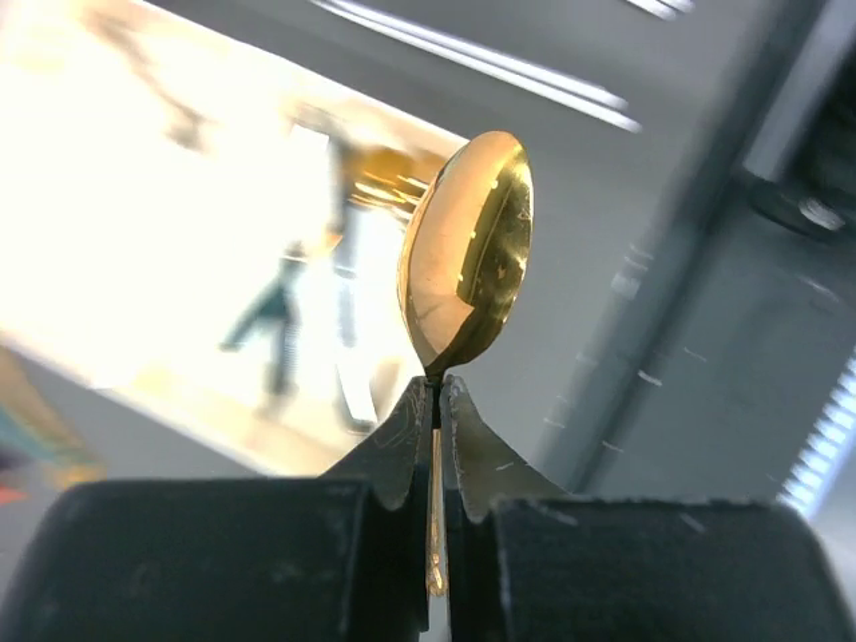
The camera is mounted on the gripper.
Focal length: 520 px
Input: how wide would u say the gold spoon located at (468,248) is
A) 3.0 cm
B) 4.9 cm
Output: A
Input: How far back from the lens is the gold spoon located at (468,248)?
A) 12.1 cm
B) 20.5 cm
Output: A
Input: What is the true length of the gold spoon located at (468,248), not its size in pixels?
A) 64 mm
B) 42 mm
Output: A
